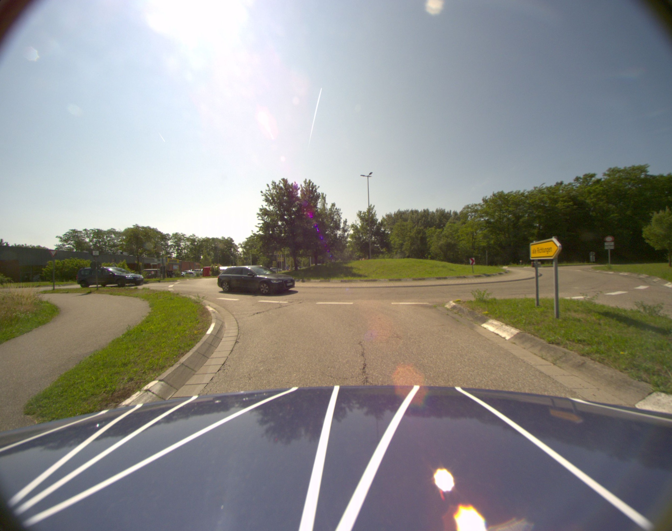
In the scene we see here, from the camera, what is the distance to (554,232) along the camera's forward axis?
1605 inches

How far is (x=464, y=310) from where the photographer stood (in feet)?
23.6

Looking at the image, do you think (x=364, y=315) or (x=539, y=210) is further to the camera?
(x=539, y=210)

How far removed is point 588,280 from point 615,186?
45.9 metres

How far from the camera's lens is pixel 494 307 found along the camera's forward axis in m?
7.24

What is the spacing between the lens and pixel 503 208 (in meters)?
48.5

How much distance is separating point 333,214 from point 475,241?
1185 inches

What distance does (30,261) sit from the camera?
40.2m

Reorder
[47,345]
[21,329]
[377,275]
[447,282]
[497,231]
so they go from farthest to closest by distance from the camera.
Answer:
[497,231] > [377,275] > [447,282] > [21,329] > [47,345]

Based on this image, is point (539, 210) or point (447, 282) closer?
point (447, 282)

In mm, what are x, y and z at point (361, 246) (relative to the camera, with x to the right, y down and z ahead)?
(3423, -3143, 34076)

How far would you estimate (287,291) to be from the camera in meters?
13.5

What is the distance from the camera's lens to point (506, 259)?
141ft

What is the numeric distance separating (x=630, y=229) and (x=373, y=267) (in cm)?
5484

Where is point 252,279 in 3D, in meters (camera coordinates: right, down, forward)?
(-4.47, 0.57, 12.37)

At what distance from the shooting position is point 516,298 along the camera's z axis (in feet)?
32.0

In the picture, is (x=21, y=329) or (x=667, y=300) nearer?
(x=21, y=329)

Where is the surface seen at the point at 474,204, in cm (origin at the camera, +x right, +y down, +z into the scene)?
(2698, -1252, 4639)

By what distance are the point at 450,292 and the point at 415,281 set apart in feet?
10.7

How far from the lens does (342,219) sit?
35.5 m

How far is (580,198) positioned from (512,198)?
15.2 m

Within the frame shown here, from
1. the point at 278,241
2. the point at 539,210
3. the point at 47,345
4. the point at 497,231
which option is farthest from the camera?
the point at 497,231

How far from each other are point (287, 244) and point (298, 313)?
15143mm
